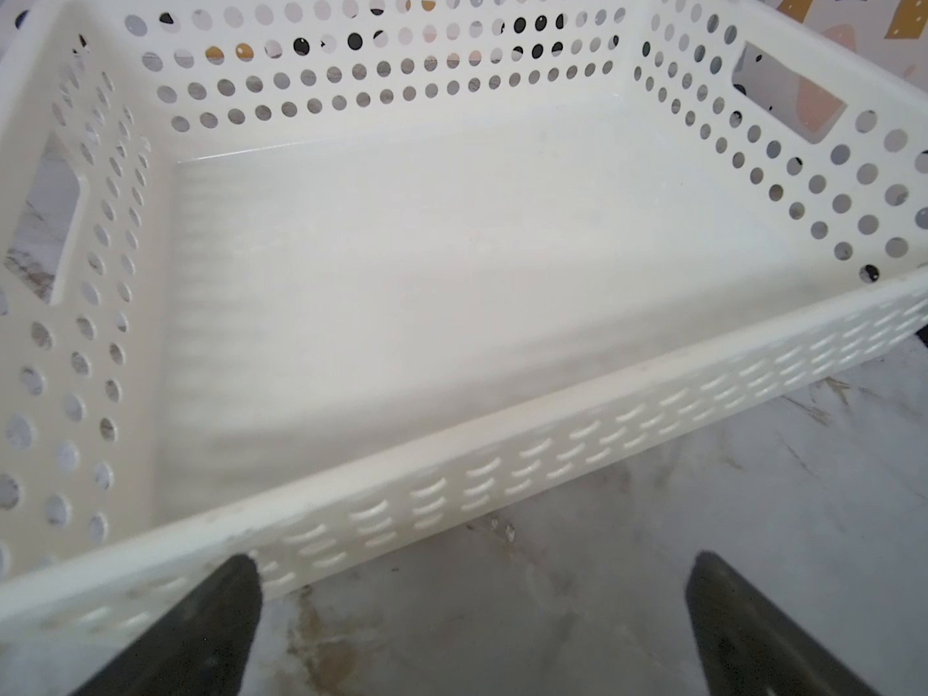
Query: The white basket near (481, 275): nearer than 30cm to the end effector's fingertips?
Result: yes
